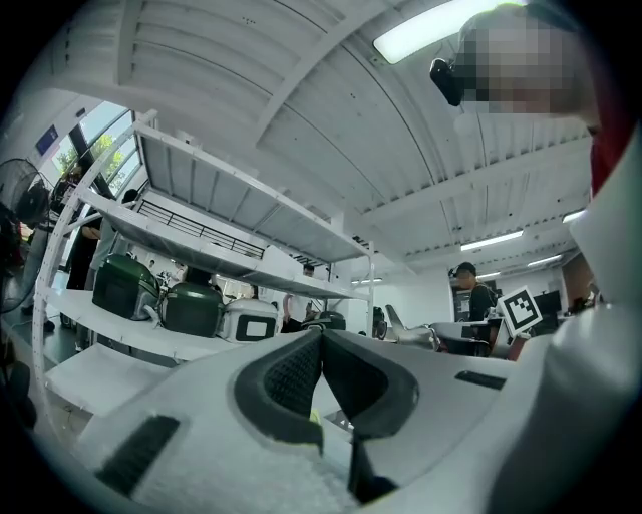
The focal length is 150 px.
<question>What's the depth of the surface at (387, 298) in this frame? Answer in metres. Reply in plain English.</question>
<answer>Roughly 4.73 m.</answer>
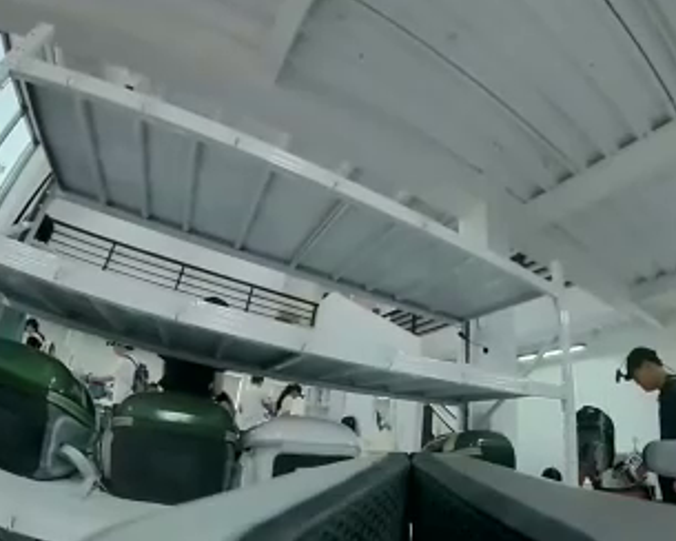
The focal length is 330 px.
<question>What's the depth of the surface at (191, 54) in this frame? Answer in metres. Reply in plain English.</question>
<answer>Roughly 1.49 m.</answer>
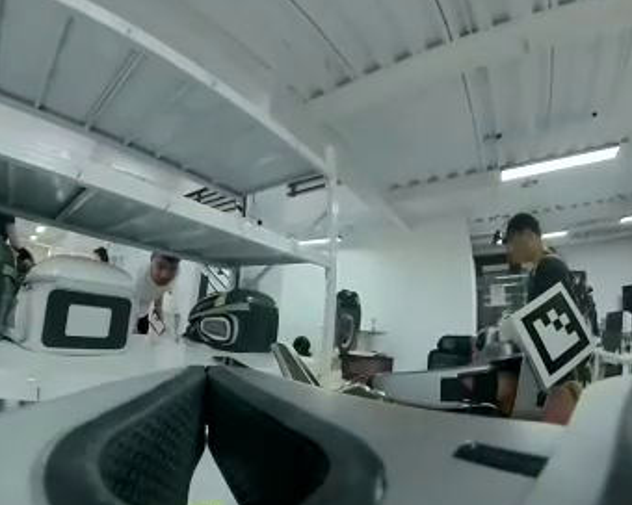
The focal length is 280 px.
<question>What's the depth of the surface at (324, 140) in this frame? Answer in metres. Reply in plain English.</question>
<answer>Roughly 2.62 m.</answer>
